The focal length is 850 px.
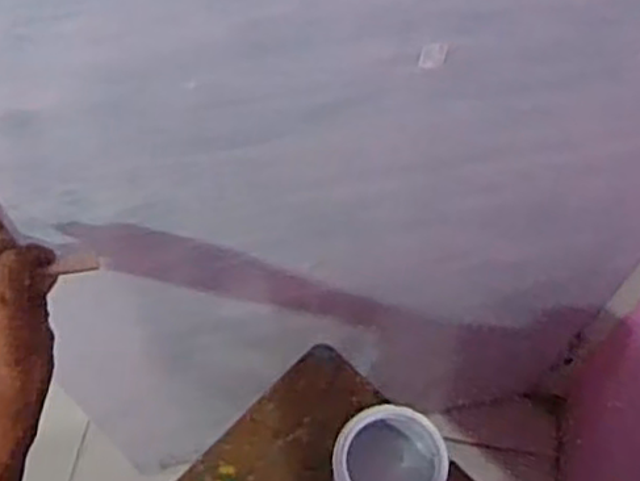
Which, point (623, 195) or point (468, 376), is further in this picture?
point (468, 376)

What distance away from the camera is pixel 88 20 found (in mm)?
530

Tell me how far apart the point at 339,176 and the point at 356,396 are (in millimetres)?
283

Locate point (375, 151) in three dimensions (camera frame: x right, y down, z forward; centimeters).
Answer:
(5.1, -8.2, 78.5)

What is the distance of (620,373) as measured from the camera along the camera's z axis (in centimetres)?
126.6

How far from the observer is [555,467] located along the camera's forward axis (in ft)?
4.985

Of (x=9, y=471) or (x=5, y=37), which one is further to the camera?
(x=9, y=471)

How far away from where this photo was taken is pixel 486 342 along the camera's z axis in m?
1.492

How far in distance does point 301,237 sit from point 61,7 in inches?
20.10

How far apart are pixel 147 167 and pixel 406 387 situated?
0.962m

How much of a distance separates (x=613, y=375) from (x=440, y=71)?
0.812 metres

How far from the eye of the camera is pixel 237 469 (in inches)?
35.53

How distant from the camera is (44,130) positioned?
615mm

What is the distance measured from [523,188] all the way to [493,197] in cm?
4.2

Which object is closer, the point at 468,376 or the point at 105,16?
the point at 105,16

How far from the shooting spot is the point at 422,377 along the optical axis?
5.049 ft

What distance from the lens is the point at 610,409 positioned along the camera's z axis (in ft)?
4.193

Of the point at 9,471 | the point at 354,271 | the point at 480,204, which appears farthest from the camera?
the point at 354,271

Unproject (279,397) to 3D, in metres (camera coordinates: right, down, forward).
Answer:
(-0.045, 0.173, 0.938)

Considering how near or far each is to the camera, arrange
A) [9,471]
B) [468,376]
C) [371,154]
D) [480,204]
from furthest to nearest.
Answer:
[468,376] > [480,204] > [371,154] > [9,471]

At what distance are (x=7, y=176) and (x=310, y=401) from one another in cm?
43.2

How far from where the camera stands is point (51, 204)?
698 millimetres

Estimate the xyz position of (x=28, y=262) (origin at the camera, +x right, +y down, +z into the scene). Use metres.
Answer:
(-0.220, 0.016, 0.649)
